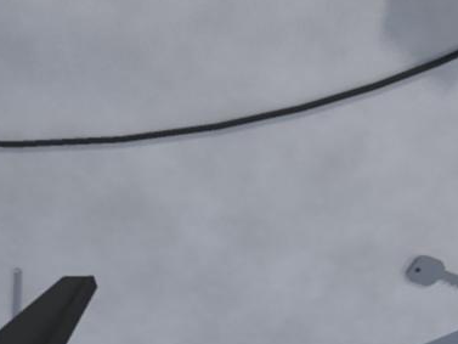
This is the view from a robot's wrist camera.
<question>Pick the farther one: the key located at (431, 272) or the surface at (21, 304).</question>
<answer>surface at (21, 304)</answer>
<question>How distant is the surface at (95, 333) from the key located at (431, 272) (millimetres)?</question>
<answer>236</answer>
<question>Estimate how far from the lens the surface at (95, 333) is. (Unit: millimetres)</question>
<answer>298</answer>
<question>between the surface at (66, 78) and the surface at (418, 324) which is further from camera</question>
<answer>surface at (418, 324)</answer>
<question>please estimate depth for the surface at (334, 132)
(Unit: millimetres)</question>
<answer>202</answer>
